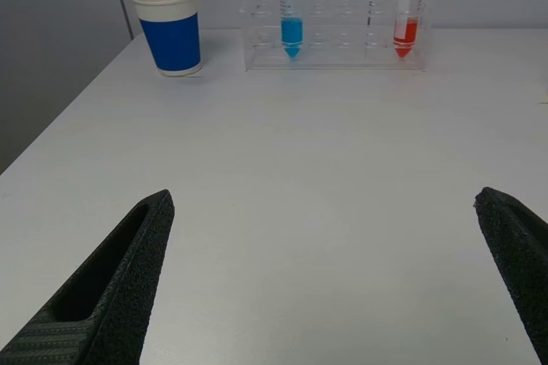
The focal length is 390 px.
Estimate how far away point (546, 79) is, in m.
0.50
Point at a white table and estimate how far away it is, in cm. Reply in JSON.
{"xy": [303, 238], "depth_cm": 29.1}
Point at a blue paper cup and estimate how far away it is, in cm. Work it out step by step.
Pixel: (171, 34)
Edge pixels: (146, 38), (199, 35)
Size in the image = sqrt((199 - 146)^2 + (38 - 35)^2) = 53 px
Physical size: about 6.6 cm
Distance from the camera = focal length * physical size / size in the image = 390 * 6.6 / 53 = 48.6 cm
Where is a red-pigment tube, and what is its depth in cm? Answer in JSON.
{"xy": [405, 34], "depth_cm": 50.0}
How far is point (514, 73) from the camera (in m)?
0.51
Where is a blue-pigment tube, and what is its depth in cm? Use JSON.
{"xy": [291, 34], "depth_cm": 51.0}
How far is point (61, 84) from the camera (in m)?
0.77
